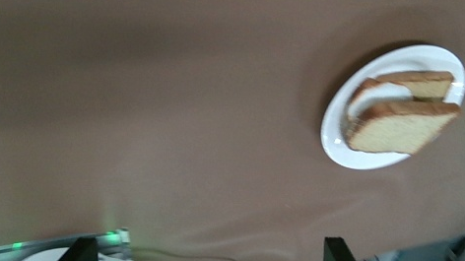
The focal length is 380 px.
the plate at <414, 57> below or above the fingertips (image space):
above
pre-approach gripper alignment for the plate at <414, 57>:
24.1 centimetres to the right / 8.9 centimetres up
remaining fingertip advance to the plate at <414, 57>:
34.0 centimetres
